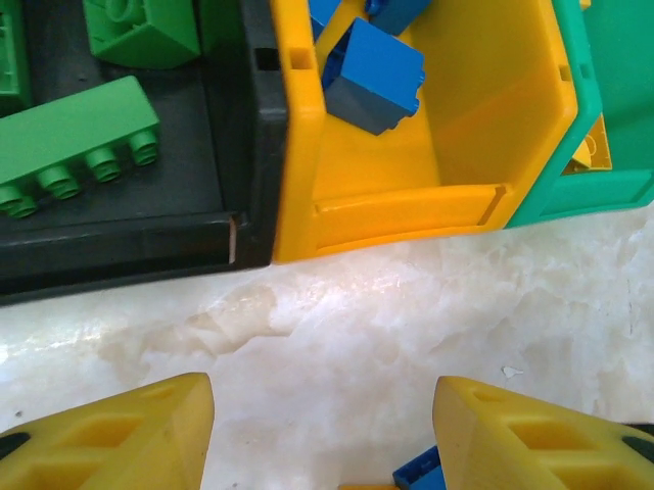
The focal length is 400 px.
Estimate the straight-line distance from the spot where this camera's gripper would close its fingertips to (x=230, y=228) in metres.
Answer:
0.070

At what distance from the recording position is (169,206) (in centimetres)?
17.2

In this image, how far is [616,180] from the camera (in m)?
0.218

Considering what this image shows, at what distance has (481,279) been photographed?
233 millimetres

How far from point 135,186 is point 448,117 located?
15.9 centimetres

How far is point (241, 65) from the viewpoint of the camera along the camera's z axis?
119 millimetres

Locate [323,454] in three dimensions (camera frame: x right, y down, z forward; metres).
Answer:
(0.001, 0.097, 0.187)

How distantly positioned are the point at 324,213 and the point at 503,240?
5.66 inches

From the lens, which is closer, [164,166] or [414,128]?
[164,166]

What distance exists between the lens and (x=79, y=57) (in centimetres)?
16.6

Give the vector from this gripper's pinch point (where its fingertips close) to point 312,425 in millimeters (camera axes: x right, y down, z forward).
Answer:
(-5, 48, 93)

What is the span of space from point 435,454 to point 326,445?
5.9 centimetres

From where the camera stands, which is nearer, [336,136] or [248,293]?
[248,293]

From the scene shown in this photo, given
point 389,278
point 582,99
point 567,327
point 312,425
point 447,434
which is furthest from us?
point 567,327

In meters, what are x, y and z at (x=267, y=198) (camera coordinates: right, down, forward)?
(-0.017, -0.016, 0.131)

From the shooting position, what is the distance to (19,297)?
0.125m

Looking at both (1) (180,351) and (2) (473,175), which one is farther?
(2) (473,175)

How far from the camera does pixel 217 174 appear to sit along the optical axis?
0.589 ft

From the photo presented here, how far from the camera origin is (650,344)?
0.921 ft

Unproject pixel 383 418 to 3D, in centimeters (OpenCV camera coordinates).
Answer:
(3.2, 8.5, 20.1)

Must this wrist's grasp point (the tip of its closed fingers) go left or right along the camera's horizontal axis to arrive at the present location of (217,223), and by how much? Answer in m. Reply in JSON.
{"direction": "left", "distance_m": 0.036}

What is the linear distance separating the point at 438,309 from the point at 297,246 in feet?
0.345

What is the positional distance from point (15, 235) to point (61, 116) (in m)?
0.043

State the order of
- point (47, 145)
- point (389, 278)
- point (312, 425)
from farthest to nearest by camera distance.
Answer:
point (389, 278) > point (312, 425) > point (47, 145)

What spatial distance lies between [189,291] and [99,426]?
0.105m

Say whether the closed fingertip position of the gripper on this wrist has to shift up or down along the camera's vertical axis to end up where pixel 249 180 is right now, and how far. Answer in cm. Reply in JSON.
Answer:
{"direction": "up", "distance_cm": 5.6}

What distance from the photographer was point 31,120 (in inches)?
5.10
